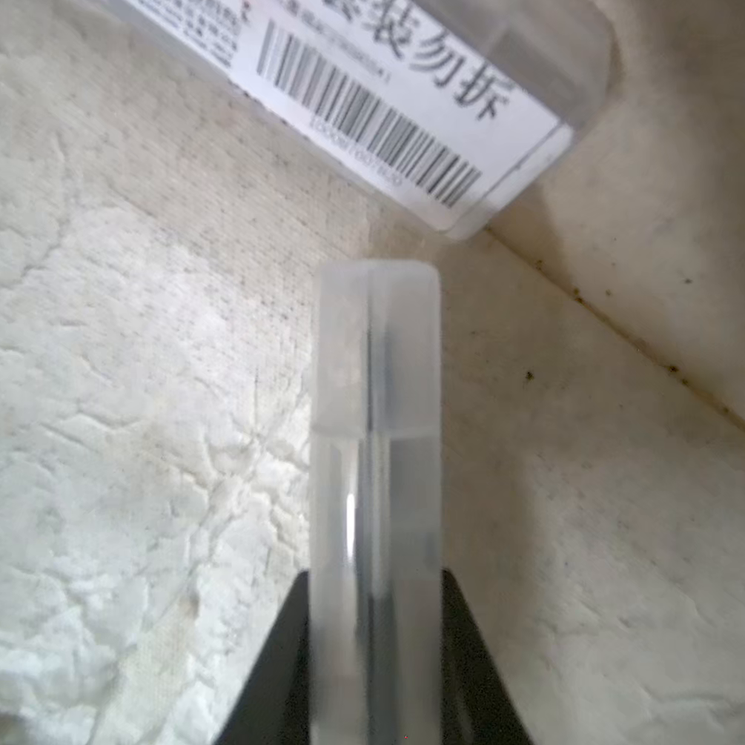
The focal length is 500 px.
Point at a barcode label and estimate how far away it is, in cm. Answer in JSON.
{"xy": [384, 134], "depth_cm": 9.0}
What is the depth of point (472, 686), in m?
0.07
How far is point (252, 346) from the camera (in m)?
0.11
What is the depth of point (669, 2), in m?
0.07
